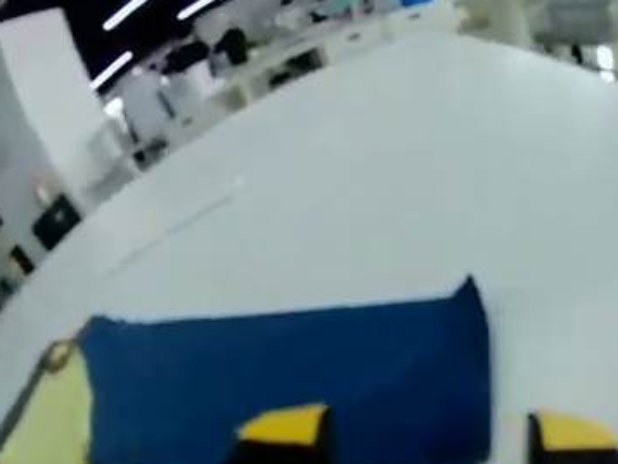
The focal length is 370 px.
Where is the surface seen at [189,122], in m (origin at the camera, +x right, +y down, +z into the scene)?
(-0.858, -0.731, 2.335)

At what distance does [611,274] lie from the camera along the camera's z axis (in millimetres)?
126

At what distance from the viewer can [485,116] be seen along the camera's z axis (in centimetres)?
30.6

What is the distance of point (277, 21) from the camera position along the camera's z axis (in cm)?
529.7

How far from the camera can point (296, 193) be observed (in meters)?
0.360

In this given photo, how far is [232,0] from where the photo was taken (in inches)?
214.07

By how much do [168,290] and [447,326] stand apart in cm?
28.2

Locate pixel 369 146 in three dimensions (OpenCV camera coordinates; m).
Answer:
(0.060, -0.089, 0.367)

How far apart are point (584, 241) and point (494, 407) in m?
0.103

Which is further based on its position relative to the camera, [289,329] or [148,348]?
[148,348]

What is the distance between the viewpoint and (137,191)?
0.907m

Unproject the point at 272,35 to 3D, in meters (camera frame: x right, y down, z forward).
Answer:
(-0.817, -3.239, 5.486)

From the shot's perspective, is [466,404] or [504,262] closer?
[466,404]

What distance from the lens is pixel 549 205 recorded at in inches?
7.12

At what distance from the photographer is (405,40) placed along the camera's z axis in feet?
2.784

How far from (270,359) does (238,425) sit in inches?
1.74

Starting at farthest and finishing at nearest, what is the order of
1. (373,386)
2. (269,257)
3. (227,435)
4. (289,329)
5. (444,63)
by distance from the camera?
(444,63) → (269,257) → (289,329) → (227,435) → (373,386)

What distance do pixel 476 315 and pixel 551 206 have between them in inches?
3.54

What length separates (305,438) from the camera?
0.089 m

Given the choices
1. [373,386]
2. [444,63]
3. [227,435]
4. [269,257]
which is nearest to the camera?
[373,386]

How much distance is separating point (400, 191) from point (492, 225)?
0.090 m

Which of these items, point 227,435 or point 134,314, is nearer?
point 227,435

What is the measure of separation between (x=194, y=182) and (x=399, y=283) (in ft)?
1.624
